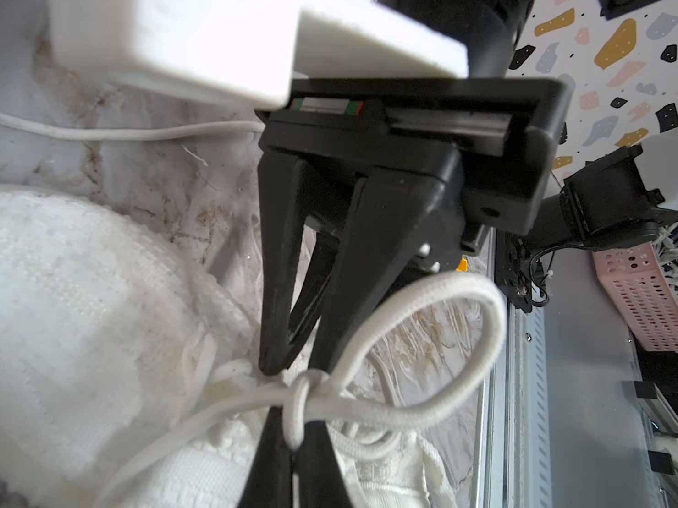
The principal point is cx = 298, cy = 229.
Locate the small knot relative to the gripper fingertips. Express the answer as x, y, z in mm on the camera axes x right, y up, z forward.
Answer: (4, 17, -13)
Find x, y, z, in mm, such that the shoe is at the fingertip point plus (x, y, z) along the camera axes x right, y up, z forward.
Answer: (-73, 22, 7)
